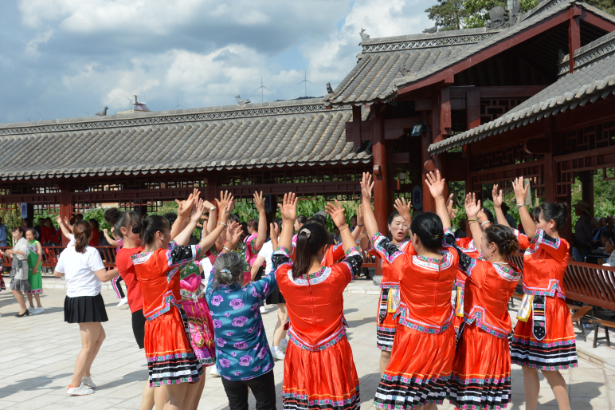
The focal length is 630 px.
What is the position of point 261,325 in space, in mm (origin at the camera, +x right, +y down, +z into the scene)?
(-300, 783, 4062)

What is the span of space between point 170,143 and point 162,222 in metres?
13.5

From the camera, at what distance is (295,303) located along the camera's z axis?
3828 millimetres

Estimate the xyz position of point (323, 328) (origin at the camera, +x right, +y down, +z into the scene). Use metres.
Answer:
(0.10, 0.76, 3.83)

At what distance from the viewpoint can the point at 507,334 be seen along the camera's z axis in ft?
13.7

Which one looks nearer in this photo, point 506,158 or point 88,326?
point 88,326

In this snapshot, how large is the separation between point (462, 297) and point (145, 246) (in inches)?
88.6

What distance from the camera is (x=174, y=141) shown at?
57.7 feet

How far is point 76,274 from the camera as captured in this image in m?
6.42

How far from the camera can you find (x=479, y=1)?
87.0 feet

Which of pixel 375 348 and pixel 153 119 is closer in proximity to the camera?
pixel 375 348

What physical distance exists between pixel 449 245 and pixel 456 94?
860cm

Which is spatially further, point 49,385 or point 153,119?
point 153,119

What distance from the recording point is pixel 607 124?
26.5ft

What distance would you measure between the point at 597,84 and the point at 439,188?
2552 mm

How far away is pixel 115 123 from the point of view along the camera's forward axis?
1917cm

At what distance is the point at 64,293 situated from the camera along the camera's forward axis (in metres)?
15.5

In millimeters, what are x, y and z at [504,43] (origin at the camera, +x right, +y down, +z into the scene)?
(3524, -2885, 11441)

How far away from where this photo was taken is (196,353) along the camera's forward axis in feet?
14.6

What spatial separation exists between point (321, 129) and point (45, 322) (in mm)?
8345

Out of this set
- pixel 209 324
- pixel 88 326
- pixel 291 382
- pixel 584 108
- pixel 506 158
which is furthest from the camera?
pixel 506 158

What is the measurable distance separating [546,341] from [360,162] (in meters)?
9.89

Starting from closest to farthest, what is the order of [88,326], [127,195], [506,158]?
[88,326] < [506,158] < [127,195]
